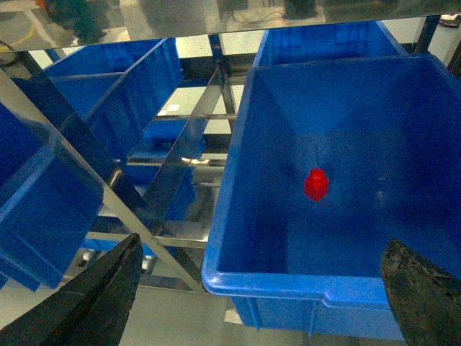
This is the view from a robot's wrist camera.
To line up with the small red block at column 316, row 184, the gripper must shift right.
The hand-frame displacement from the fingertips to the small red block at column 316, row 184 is 0.129 m to the right, 0.196 m down and 0.366 m forward.
